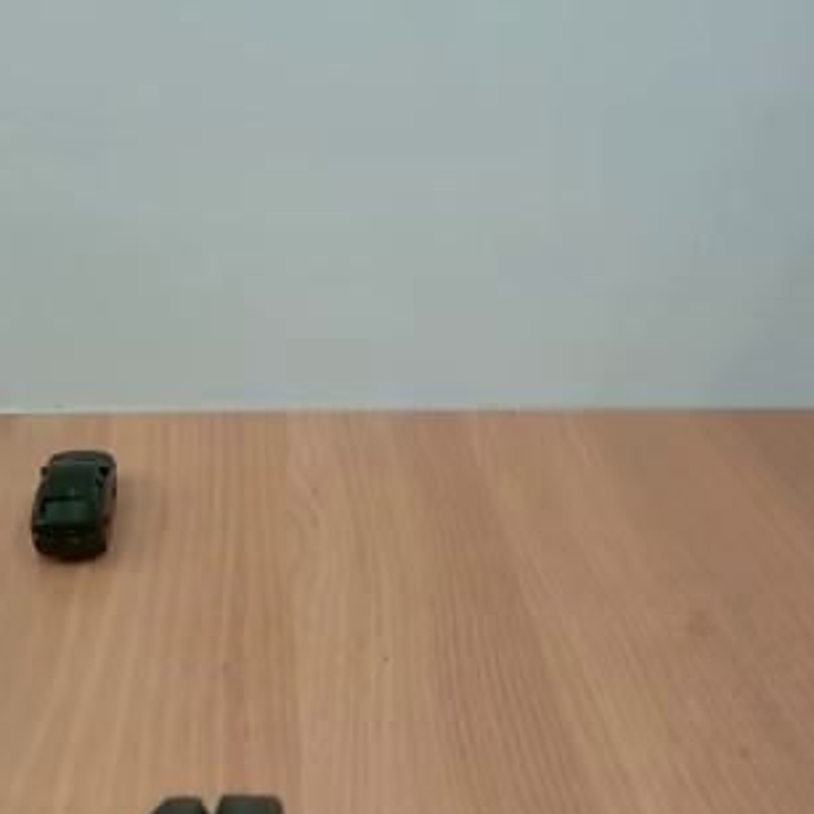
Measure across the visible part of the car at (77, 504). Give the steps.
True size ≈ 2.9 cm
Edge pixels: (32, 500), (111, 508)
Size in the image = √((111 - 32)² + (508 - 500)²) = 79 px
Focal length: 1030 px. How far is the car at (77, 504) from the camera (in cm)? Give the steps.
Distance from the camera = focal length × true size / size in the image = 1030 × 2.9 / 79 = 37.8 cm
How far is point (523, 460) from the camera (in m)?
0.46
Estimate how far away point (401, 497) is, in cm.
42.9
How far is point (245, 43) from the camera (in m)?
0.40
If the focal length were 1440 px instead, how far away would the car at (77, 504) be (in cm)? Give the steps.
Distance from the camera = focal length × true size / size in the image = 1440 × 2.9 / 79 = 52.9 cm
